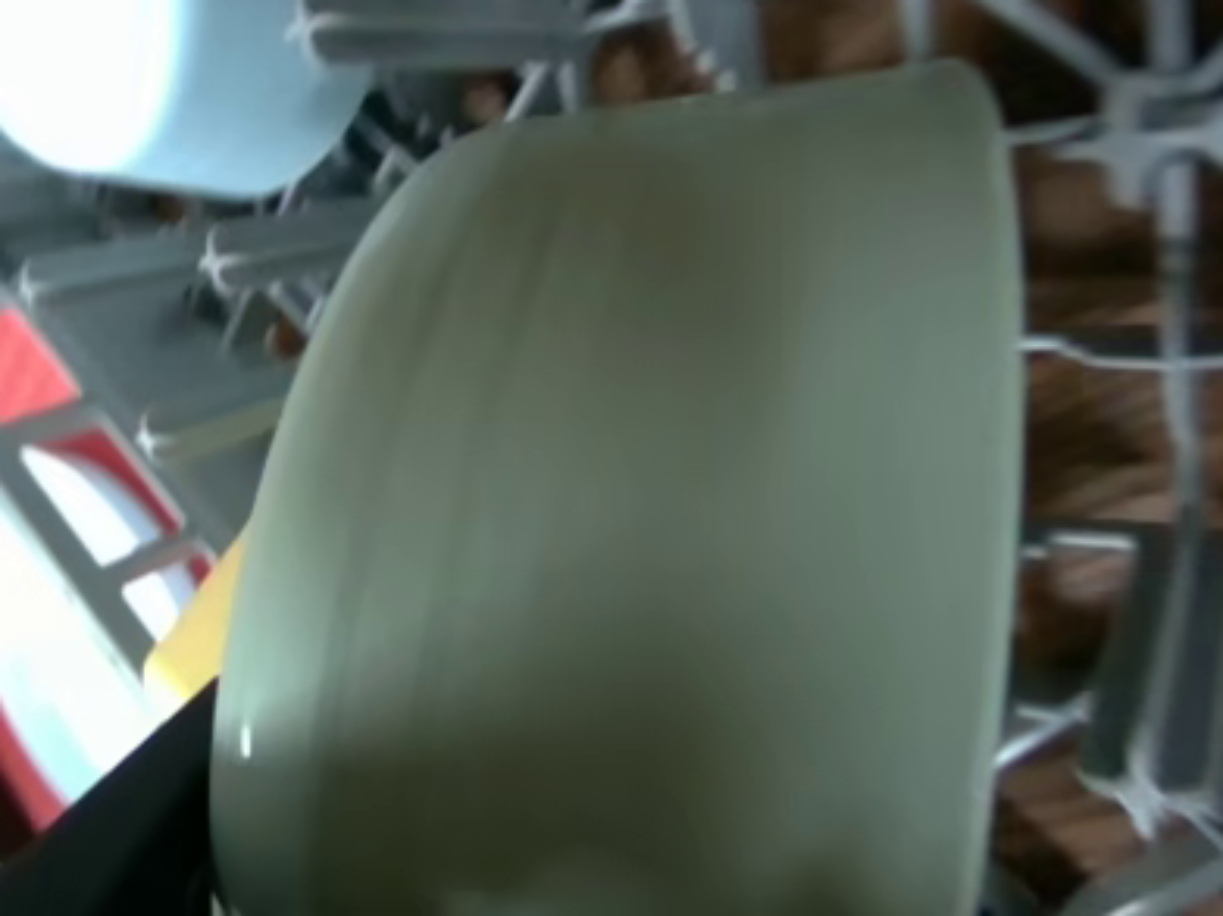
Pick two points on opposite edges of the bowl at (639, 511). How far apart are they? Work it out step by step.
Real size ≈ 5.3 cm
Opposite edges: (261, 489), (1021, 489)
Size in pixels = 1021 − 261 = 760 px
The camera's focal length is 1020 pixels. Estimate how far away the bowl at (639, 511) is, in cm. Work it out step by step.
Depth = focal length × real size / size in pixels = 1020 × 5.3 / 760 = 7.1 cm
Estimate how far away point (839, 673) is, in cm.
6.2
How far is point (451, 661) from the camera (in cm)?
6.8
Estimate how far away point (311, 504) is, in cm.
7.5
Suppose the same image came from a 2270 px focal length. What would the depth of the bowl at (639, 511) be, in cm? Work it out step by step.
Depth = focal length × real size / size in pixels = 2270 × 5.3 / 760 = 15.8 cm
